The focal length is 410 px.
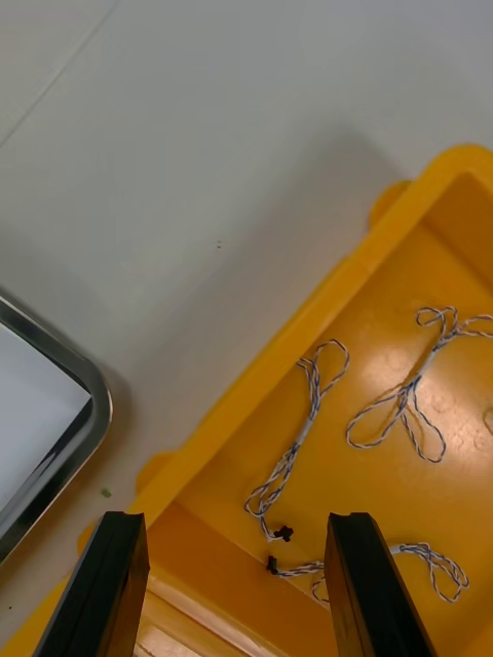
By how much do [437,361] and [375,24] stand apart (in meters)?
0.233

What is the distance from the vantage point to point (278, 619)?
266 mm

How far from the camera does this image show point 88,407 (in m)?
0.261

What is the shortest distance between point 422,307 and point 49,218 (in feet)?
0.852

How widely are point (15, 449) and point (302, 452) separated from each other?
19.7cm

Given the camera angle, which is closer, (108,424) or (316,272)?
(108,424)

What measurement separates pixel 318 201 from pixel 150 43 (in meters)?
0.144

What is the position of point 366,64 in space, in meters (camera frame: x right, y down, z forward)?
(0.085, -0.174, 0.264)

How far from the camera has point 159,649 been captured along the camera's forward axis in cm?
23.4

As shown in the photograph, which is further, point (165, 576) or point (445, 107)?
point (445, 107)

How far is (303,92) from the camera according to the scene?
10.32 inches

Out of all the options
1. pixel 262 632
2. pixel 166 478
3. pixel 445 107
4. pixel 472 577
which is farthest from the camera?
pixel 472 577

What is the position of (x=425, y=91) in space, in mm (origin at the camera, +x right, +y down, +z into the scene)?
(127, -160, 271)

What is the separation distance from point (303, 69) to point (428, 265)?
0.513ft

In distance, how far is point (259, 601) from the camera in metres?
0.268

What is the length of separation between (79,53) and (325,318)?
21.7 centimetres

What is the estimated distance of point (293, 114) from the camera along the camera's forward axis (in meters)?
0.263

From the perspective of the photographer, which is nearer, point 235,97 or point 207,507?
point 235,97

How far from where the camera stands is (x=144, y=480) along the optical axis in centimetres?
28.0

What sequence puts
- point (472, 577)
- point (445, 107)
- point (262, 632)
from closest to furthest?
point (262, 632) → point (445, 107) → point (472, 577)

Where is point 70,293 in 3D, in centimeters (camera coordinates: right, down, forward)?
(-10.9, -2.3, 26.4)

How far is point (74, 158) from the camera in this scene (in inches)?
9.91

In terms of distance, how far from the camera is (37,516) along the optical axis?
0.250m
